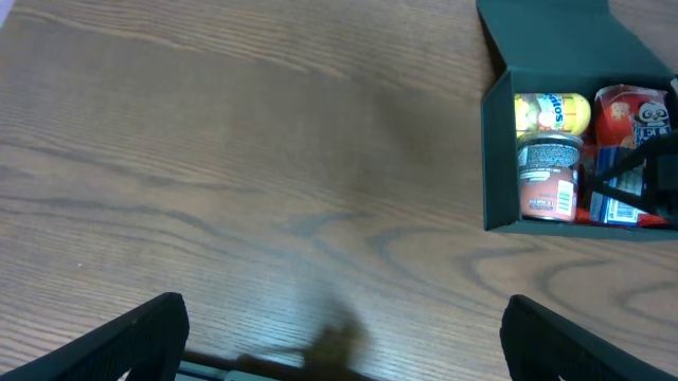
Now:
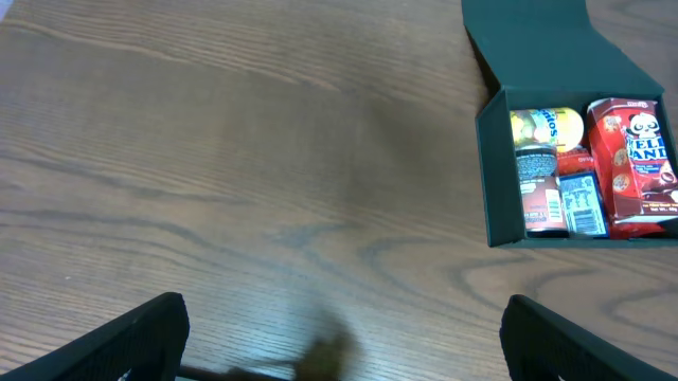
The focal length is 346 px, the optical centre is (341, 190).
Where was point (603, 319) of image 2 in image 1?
[615, 310]
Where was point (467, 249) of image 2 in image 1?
[477, 238]
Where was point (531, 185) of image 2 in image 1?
[545, 173]
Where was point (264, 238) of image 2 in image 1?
[272, 227]
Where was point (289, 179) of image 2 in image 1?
[298, 167]
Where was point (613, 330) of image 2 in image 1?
[626, 322]
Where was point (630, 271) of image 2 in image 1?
[645, 262]
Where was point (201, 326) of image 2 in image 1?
[211, 313]
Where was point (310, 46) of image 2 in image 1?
[319, 32]
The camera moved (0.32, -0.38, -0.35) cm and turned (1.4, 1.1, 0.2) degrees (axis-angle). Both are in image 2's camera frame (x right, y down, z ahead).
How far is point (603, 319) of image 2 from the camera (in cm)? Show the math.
In image 1: (615, 310)
Lens distortion: small
With the camera's turn undone = (615, 310) rotated by (-1.4, -1.1, -0.2) degrees = (607, 317)
Shift in x = 607 − 603 = 4 px, too small to triangulate
Depth by eye ≈ 41.6 cm
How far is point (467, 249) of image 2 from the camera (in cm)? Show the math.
In image 1: (477, 238)
Lens distortion: small
With the camera's turn undone = (477, 238) rotated by (-1.4, -1.1, -0.2) degrees = (470, 246)
Shift in x = 470 − 467 = 3 px, too small to triangulate
Depth by eye ≈ 43.4 cm
